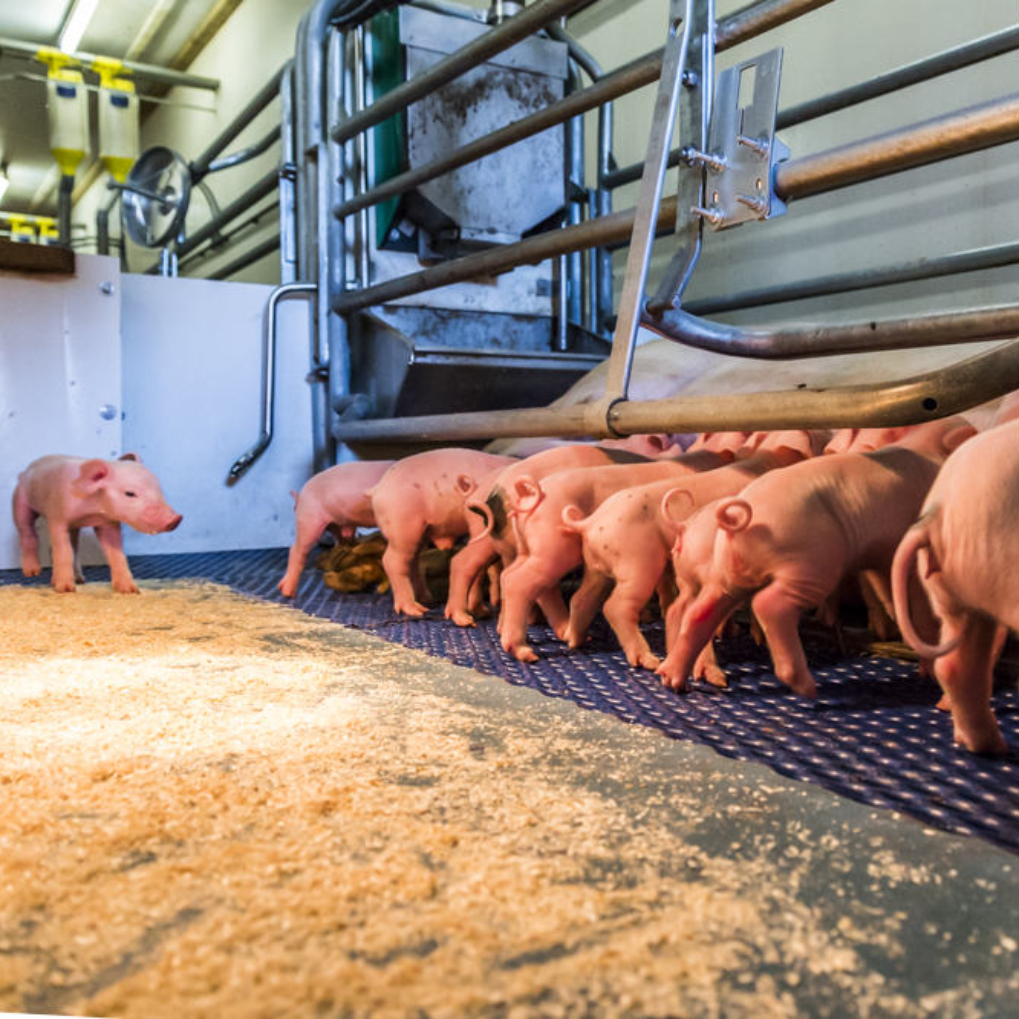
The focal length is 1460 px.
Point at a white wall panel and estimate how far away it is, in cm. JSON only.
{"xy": [214, 410], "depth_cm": 269.3}
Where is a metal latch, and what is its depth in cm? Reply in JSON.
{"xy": [744, 144], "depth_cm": 166.5}
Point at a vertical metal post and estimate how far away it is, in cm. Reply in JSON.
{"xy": [331, 228], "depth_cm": 266.8}
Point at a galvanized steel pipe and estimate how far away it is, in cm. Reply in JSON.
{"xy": [972, 372], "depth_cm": 131.9}
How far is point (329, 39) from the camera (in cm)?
270.8
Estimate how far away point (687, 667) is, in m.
1.472
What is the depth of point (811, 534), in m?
1.406
